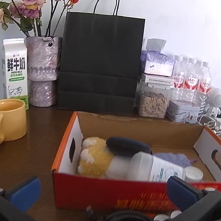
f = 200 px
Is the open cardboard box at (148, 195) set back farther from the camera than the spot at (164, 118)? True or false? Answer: False
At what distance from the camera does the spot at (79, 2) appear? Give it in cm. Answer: About 64.9 cm.
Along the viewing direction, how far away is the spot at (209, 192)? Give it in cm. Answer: Around 8.8 cm.
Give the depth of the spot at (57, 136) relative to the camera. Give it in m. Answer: I'd estimate 0.476 m.
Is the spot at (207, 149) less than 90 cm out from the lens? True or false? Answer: True
